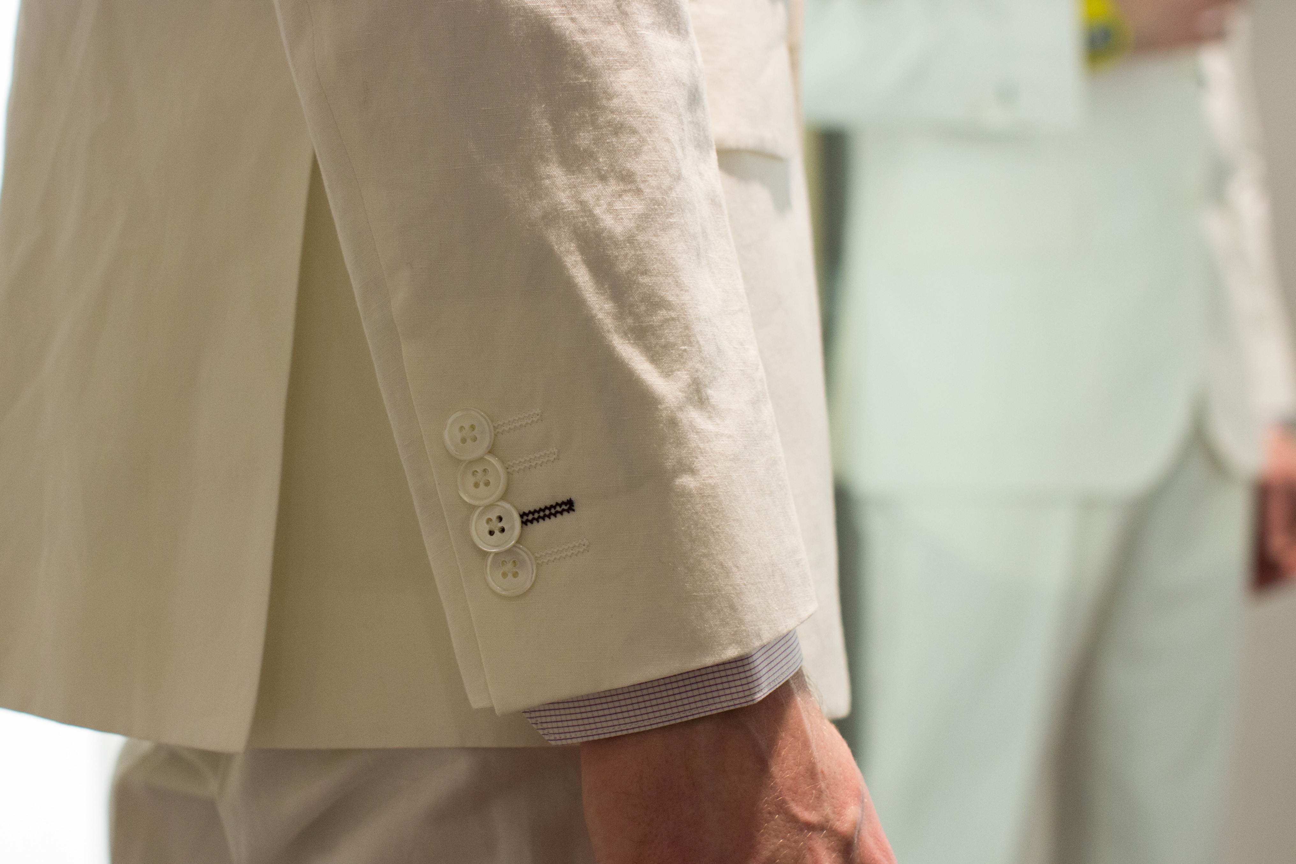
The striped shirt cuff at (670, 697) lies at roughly 48.4cm from the camera.
